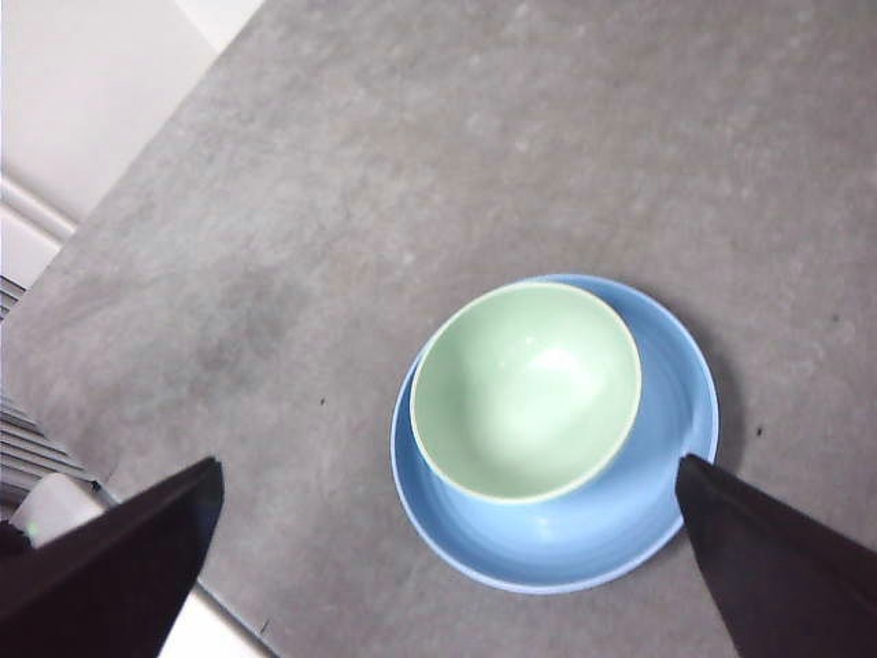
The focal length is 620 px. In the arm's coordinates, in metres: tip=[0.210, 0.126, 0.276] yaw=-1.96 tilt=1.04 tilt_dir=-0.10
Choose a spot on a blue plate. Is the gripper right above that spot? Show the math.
Blue plate: at (570, 542)
Where the gripper would land: (667, 647)
Offset right in the image ≈ -0.040 m
Offset up in the image ≈ 0.053 m
Image right, in the arm's axes = (cos(yaw), sin(yaw)) = (cos(-1.96), sin(-1.96)) = (-0.379, -0.925)
Image up, in the arm's axes = (-sin(yaw), cos(yaw)) = (0.925, -0.379)
Move = offset right * image right + offset up * image up = -0.040 * (-0.379, -0.925) + 0.053 * (0.925, -0.379) = (0.064, 0.017) m
Goal = tip + move = (0.210, 0.126) + (0.064, 0.017) = (0.274, 0.143) m
Distance to move = sqrt(0.064^2 + 0.017^2) = 0.066 m
Lined up (within 0.02 m)? 0.066 >= 0.02, so no
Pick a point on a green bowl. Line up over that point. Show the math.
Green bowl: at (528, 380)
Where the gripper would land: (667, 647)
Offset right in the image ≈ -0.056 m
Offset up in the image ≈ 0.157 m
Image right, in the arm's axes = (cos(yaw), sin(yaw)) = (cos(-1.96), sin(-1.96)) = (-0.379, -0.925)
Image up, in the arm's axes = (-sin(yaw), cos(yaw)) = (0.925, -0.379)
Move = offset right * image right + offset up * image up = -0.056 * (-0.379, -0.925) + 0.157 * (0.925, -0.379) = (0.166, -0.008) m
Goal = tip + move = (0.210, 0.126) + (0.166, -0.008) = (0.376, 0.118) m
Distance to move = sqrt(0.166^2 + (-0.008)^2) = 0.166 m
Lined up already (within 0.02 m)? 0.166 >= 0.02, so no
